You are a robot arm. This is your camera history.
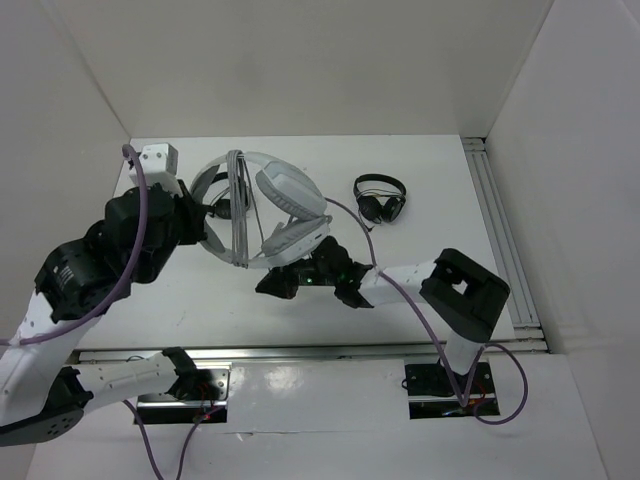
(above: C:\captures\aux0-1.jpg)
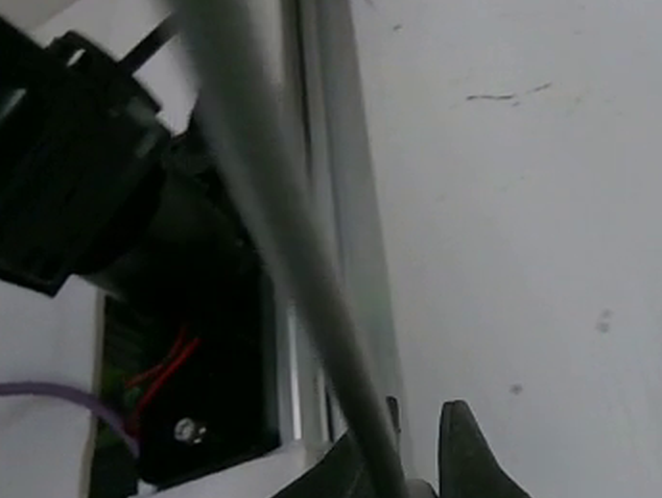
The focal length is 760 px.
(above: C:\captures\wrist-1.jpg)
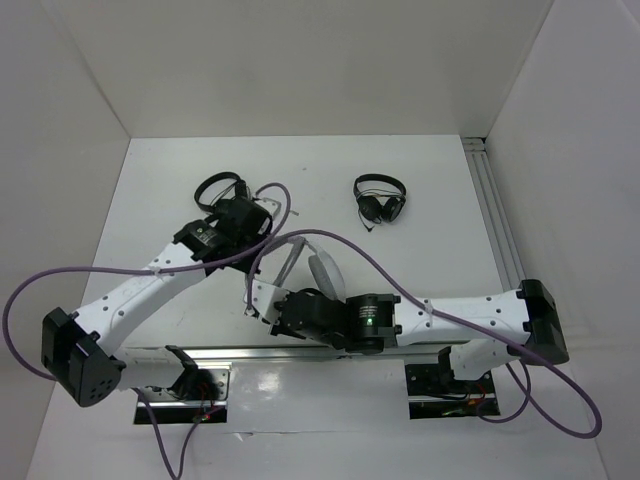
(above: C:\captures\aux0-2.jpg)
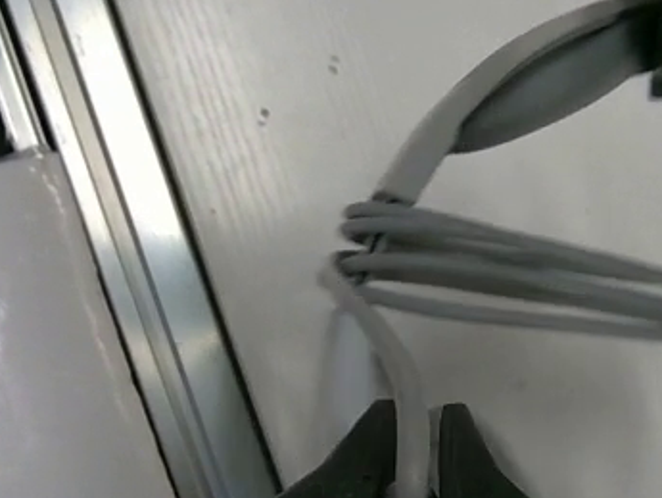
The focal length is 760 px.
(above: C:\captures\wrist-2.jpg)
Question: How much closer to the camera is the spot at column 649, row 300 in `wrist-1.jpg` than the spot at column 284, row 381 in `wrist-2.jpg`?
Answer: 8.3 cm

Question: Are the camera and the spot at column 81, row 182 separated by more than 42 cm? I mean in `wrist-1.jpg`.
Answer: nope

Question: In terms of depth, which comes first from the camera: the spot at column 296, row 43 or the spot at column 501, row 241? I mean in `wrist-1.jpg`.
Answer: the spot at column 501, row 241

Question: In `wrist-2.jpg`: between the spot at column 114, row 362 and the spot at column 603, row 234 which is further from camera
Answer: the spot at column 603, row 234

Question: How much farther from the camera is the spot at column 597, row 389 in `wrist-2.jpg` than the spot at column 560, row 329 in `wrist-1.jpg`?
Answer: 9.2 cm

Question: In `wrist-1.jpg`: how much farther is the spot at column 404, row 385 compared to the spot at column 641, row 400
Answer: ~5.7 cm

